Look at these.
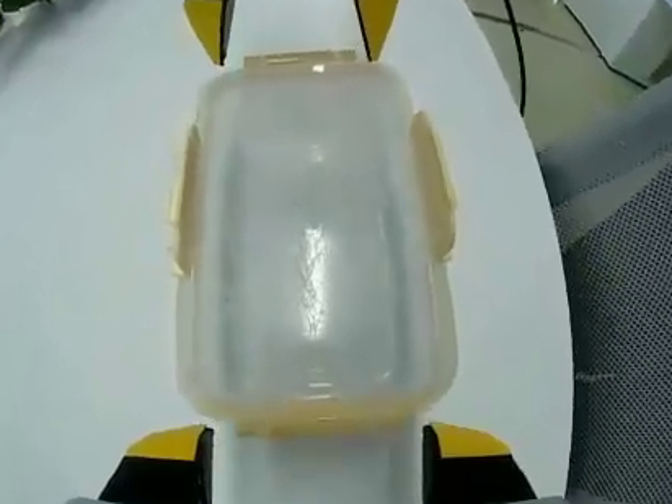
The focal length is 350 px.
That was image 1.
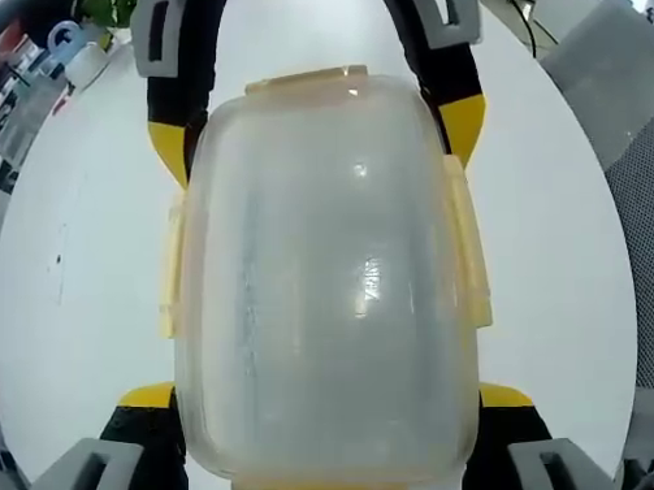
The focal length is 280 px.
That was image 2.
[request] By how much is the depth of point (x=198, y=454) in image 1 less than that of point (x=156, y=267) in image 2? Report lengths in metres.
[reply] 0.103 m
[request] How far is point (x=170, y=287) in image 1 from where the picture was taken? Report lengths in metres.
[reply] 0.200 m
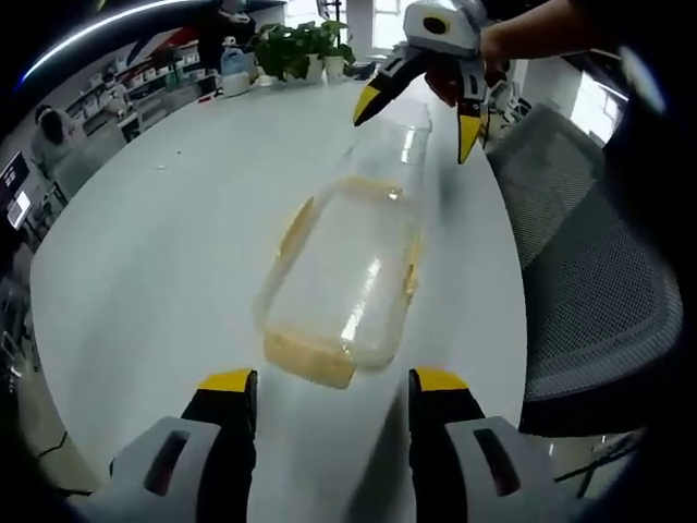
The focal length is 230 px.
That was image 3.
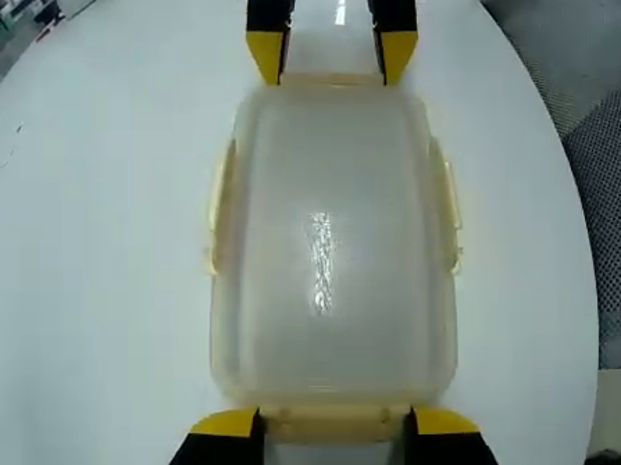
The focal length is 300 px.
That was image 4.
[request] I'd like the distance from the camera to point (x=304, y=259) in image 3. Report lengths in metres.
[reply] 0.197 m
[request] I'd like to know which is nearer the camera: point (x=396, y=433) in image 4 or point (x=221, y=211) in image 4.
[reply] point (x=396, y=433) in image 4
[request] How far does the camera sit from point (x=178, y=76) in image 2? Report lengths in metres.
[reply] 0.081 m
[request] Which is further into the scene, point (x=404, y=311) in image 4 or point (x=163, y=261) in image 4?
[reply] point (x=163, y=261) in image 4
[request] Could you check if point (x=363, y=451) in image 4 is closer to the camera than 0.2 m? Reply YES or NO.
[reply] YES
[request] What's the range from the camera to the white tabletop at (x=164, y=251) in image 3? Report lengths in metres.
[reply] 0.204 m
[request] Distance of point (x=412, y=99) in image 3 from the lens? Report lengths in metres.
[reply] 0.541 m
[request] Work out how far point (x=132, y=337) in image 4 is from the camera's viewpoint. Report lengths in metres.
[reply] 0.132 m
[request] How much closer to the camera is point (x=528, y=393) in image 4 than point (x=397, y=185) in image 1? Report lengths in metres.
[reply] 0.120 m
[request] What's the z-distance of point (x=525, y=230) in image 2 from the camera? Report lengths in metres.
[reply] 0.148 m
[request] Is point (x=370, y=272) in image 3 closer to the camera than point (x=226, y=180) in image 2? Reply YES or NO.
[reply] NO
